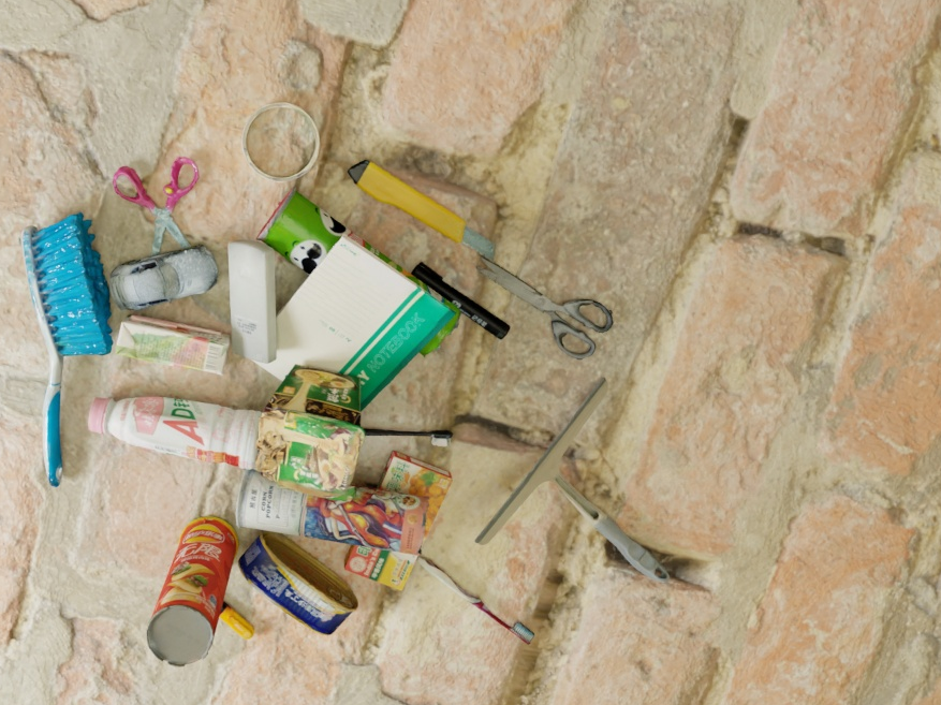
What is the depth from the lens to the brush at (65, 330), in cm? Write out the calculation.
Opposite edges: (31, 228), (59, 485)
Real size parallel to the image plane ~ 29.1 cm
Size in pixels = sqrt((59 - 31)**2 + (485 - 228)**2) = 259 px
Focal length ~ 980 px
Depth = focal length * real size / size in pixels = 980 * 29.1 / 259 = 110.1 cm
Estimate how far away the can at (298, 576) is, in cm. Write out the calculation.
Opposite edges: (251, 543), (346, 618)
Real size parallel to the image plane ~ 14.4 cm
Size in pixels = sqrt((346 - 251)**2 + (618 - 543)**2) = 121 px
Depth = focal length * real size / size in pixels = 980 * 14.4 / 121 = 116.6 cm
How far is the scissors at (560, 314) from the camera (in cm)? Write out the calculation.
Opposite edges: (479, 268), (614, 321)
Real size parallel to the image plane ~ 16.7 cm
Size in pixels = sqrt((614 - 479)**2 + (321 - 268)**2) = 145 px
Depth = focal length * real size / size in pixels = 980 * 16.7 / 145 = 112.9 cm
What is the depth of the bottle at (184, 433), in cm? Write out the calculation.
Opposite edges: (88, 414), (257, 440)
Real size parallel to the image plane ~ 19.5 cm
Size in pixels = sqrt((257 - 88)**2 + (440 - 414)**2) = 171 px
Depth = focal length * real size / size in pixels = 980 * 19.5 / 171 = 111.8 cm
